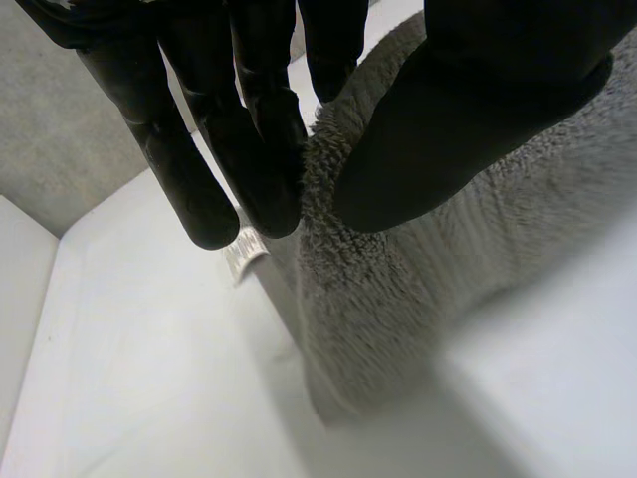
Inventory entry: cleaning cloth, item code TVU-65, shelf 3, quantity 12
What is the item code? TVU-65
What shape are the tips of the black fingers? The tips of the black fingers are rounded.
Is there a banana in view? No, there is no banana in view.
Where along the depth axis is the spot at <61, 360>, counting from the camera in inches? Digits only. 15.6
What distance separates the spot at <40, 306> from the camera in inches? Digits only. 19.9
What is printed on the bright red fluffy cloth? The fluffy cloth is grey, not bright red, and no print is visible on it.
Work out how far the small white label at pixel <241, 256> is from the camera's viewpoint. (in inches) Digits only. 14.6
